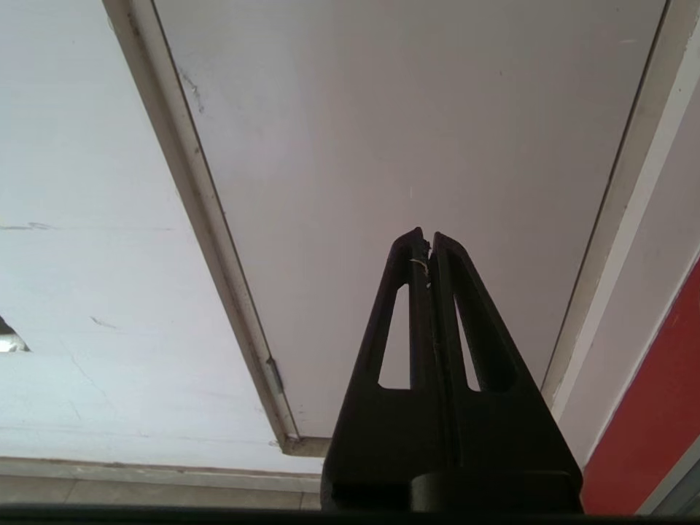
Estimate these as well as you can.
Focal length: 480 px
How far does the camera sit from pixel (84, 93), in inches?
21.2 inches
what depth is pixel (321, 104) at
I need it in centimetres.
53.8 centimetres
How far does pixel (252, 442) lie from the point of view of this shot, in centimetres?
105.8 centimetres
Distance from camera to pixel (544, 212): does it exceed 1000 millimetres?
no
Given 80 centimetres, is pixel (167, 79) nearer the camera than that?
yes
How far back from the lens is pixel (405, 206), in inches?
24.3 inches
